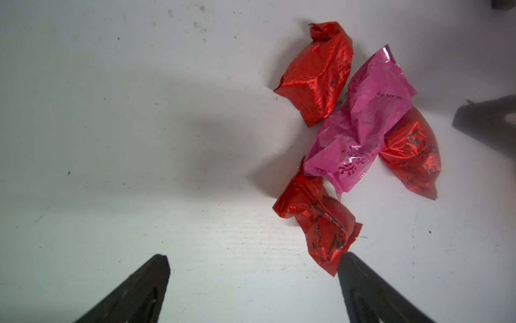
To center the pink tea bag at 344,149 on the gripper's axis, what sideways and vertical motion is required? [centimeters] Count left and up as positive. (-7.1, 2.9)
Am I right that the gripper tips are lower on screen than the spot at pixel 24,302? no
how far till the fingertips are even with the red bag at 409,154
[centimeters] 9.7
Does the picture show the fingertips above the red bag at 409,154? no
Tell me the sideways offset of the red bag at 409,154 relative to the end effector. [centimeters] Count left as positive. -15.0
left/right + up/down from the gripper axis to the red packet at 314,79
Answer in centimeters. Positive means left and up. (-4.8, 7.6)
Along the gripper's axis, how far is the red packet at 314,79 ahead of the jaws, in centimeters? 9.7
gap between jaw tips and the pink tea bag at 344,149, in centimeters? 10.4
